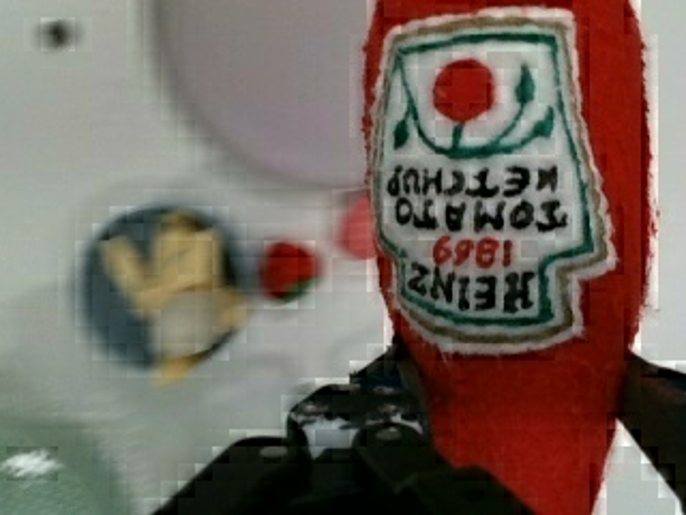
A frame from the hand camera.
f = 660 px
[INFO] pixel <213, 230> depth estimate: 463 millimeters
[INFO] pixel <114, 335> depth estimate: 469 millimeters
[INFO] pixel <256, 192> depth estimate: 460 millimeters
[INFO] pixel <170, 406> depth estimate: 461 millimeters
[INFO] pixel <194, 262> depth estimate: 459 millimeters
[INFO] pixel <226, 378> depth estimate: 457 millimeters
